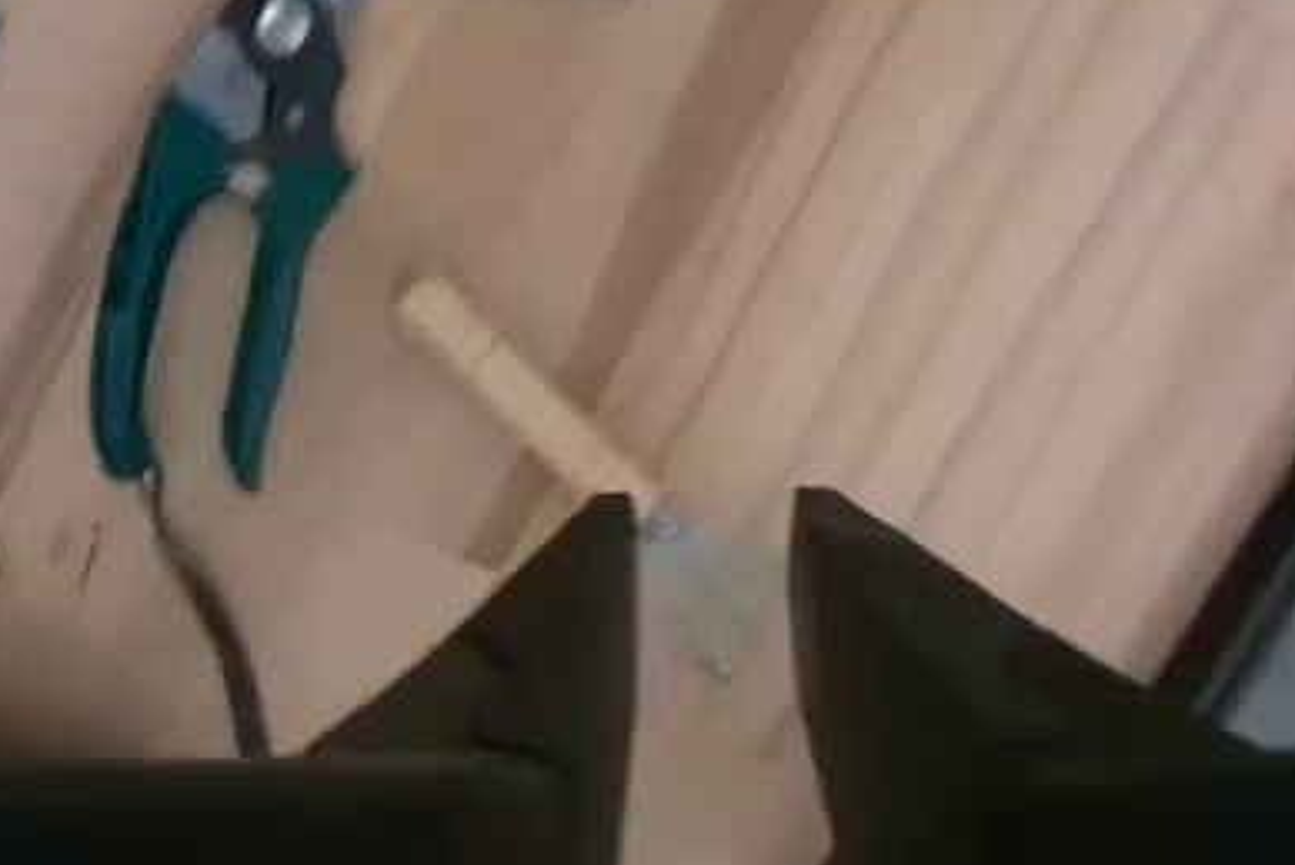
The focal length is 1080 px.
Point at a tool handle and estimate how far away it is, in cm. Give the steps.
Pixel: (181, 171)
Endpoints: (106, 469), (193, 112)
Size in pixels = √((193 - 106)² + (469 - 112)²) = 367 px
True size ≈ 9.1 cm
Distance = focal length · true size / size in pixels = 1080 · 9.1 / 367 = 26.8 cm
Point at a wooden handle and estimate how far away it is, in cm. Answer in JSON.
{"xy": [552, 429], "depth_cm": 30.6}
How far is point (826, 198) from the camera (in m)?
0.33
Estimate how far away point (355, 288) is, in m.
0.30
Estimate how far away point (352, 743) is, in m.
0.06
